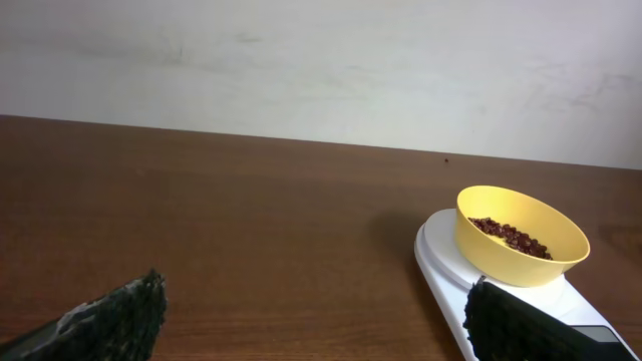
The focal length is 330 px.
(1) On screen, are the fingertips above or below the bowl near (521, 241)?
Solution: In the photo, the fingertips are below the bowl near (521, 241).
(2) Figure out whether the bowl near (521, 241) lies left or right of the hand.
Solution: right
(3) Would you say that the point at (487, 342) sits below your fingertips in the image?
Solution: Yes.
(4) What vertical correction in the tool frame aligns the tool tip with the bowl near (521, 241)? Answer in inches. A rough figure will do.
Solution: Shift 5 in down.
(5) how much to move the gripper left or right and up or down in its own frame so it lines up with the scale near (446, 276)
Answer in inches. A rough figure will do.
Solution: Shift 5 in right and 6 in down.
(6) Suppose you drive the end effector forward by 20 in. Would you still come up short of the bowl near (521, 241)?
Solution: No
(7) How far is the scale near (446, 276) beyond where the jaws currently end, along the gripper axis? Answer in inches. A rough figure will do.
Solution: Approximately 7 in.
